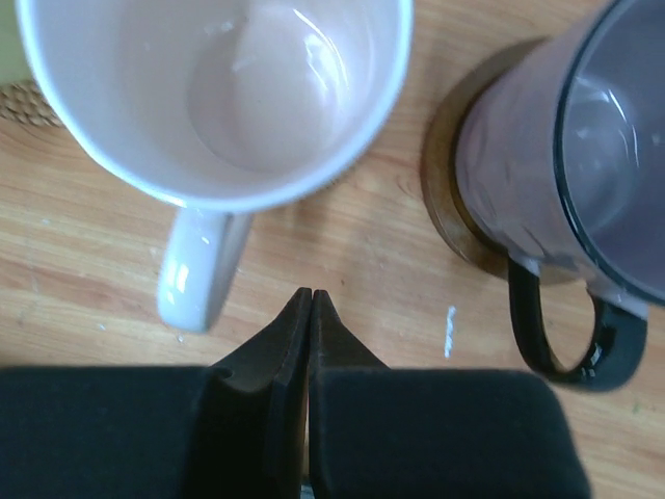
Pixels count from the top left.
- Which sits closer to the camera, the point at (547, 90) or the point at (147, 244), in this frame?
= point at (547, 90)
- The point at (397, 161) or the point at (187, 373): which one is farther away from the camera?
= point at (397, 161)
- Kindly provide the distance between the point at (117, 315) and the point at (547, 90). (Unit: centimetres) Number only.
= 19.9
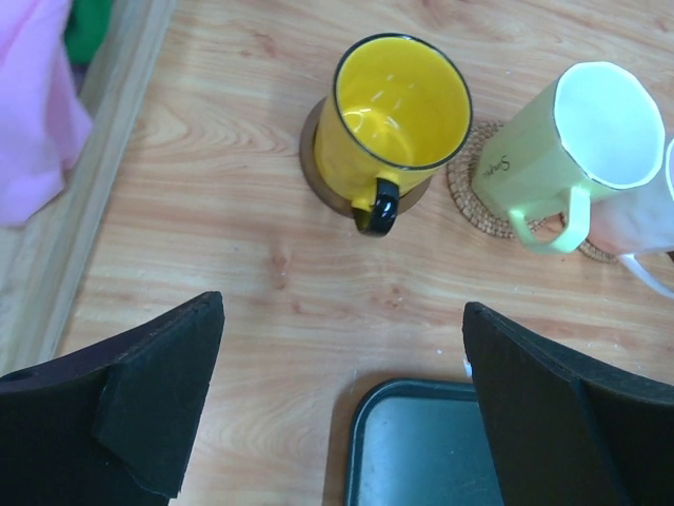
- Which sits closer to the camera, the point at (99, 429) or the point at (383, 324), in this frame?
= point at (99, 429)
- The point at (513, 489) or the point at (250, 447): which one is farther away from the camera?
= point at (250, 447)
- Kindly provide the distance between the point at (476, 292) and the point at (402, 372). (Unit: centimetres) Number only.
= 9.1
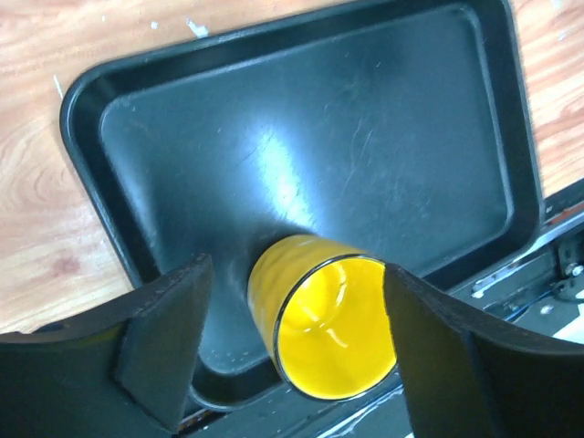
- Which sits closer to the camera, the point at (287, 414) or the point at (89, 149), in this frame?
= point at (89, 149)
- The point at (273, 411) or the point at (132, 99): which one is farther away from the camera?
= point at (273, 411)
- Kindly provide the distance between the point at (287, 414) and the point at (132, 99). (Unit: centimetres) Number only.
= 26.2
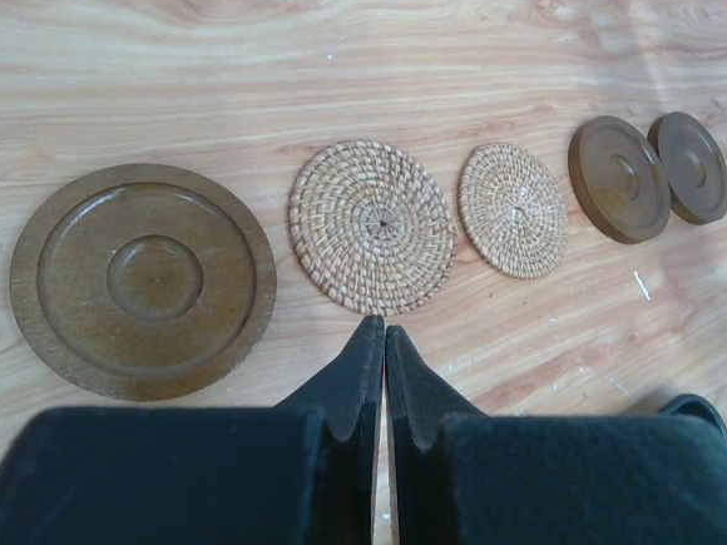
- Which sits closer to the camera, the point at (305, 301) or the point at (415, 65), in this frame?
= point at (305, 301)
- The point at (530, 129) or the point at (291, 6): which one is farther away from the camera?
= point at (530, 129)
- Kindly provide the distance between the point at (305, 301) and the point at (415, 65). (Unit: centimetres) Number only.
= 18.4
